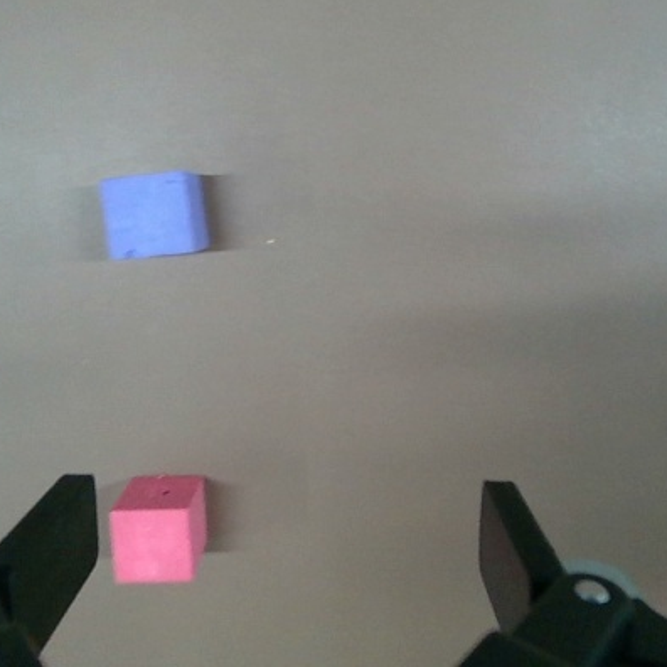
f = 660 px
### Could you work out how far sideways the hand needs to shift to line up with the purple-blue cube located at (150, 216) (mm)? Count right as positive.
-119

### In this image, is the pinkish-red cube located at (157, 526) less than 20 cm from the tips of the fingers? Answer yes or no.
no

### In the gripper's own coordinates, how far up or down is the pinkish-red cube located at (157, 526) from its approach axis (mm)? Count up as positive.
-161

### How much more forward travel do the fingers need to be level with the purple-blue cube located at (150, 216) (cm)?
31.0

